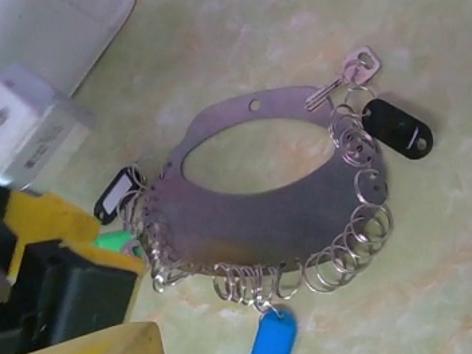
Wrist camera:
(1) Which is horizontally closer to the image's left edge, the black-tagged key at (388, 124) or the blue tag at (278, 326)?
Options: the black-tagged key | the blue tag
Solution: the blue tag
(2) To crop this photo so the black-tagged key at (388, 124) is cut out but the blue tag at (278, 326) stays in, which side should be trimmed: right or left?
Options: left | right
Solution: right
